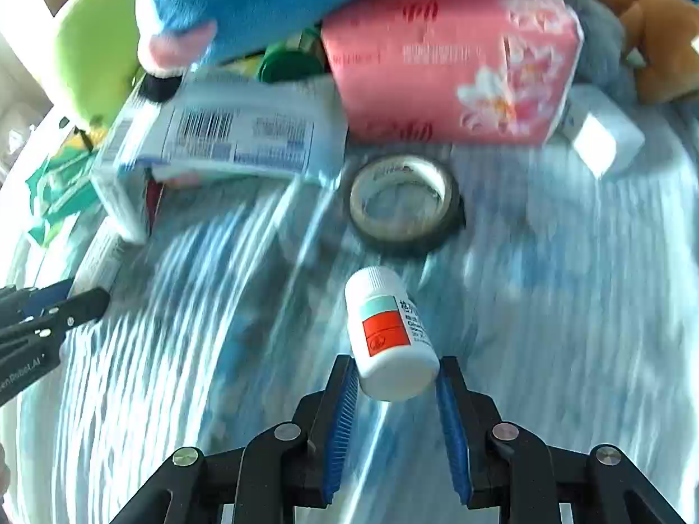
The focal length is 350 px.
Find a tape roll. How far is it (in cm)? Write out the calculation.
Location: (404, 202)
Opposite edges: (348, 213), (461, 195)
Apparent span = √((461 − 348)² + (213 − 195)²) = 114 px
True span ≈ 5.3 cm
Distance from the camera = focal length × true span ÷ apparent span = 350 × 5.3 ÷ 114 = 16.3 cm
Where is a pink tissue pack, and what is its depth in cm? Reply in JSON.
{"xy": [449, 68], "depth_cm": 13.2}
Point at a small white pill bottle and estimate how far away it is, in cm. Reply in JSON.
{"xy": [387, 331], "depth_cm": 11.0}
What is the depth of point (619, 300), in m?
0.143
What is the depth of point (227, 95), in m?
0.135
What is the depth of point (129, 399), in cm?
14.2
